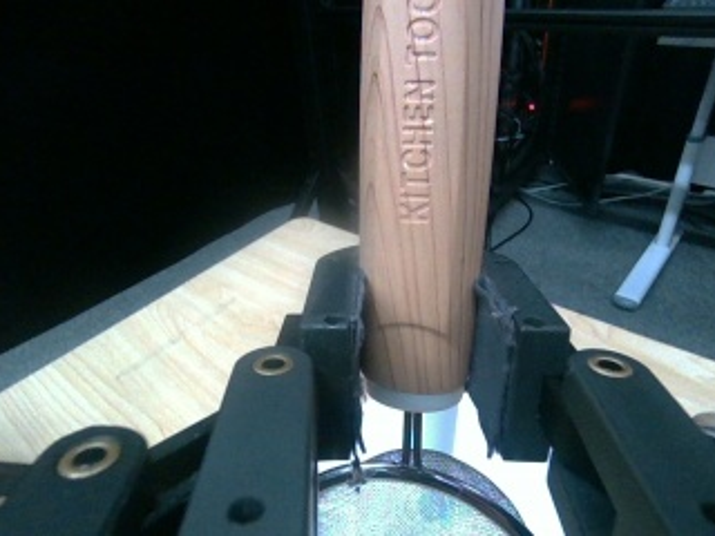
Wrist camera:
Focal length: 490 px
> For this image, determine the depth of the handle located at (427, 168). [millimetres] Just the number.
84
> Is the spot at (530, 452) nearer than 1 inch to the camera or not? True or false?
false
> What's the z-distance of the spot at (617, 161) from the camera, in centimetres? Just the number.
192.5
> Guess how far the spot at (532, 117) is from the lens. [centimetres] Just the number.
190.0
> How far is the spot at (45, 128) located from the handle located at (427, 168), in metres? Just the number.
1.161
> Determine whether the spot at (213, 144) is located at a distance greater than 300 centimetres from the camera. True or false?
false
